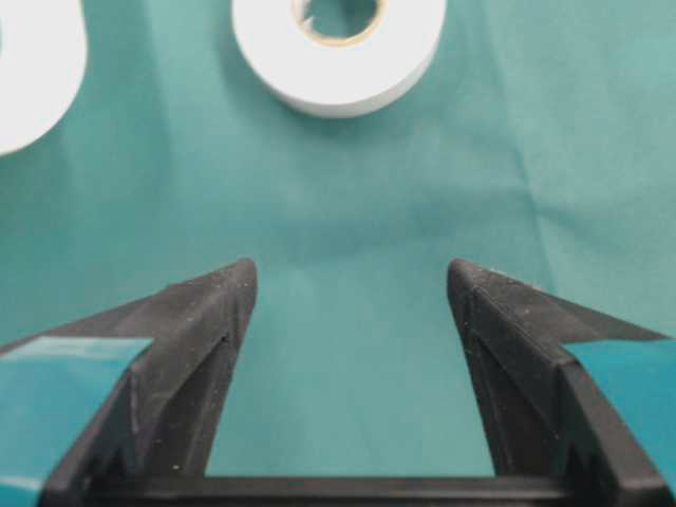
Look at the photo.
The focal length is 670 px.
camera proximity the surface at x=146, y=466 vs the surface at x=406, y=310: the surface at x=146, y=466
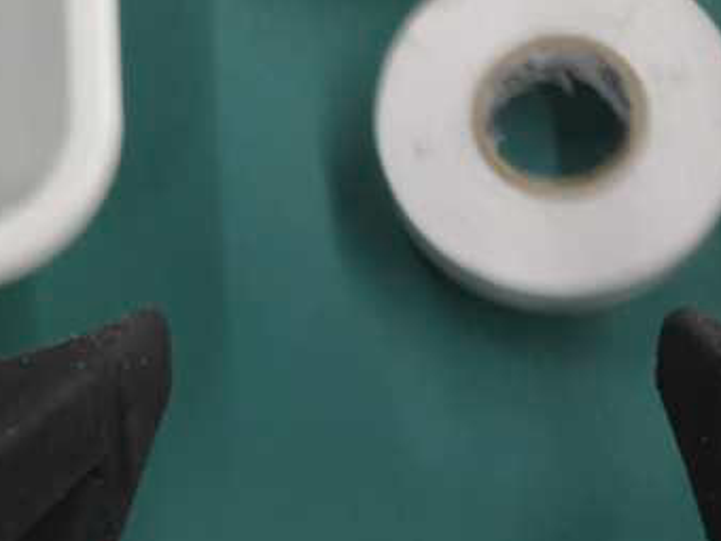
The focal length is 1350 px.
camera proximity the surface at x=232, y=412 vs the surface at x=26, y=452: the surface at x=26, y=452
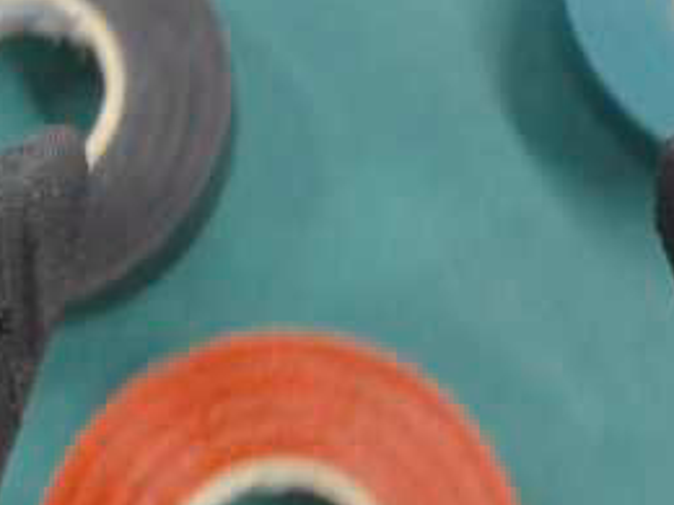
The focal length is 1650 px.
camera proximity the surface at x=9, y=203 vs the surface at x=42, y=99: the surface at x=9, y=203
